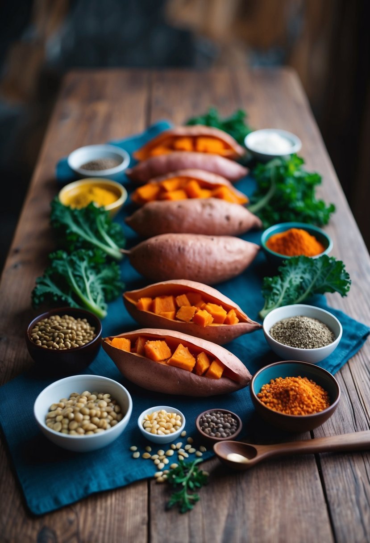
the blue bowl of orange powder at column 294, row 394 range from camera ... 101.0 cm.
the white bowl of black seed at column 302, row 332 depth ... 112.0 cm.
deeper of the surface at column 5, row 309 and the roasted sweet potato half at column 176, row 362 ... The surface at column 5, row 309.
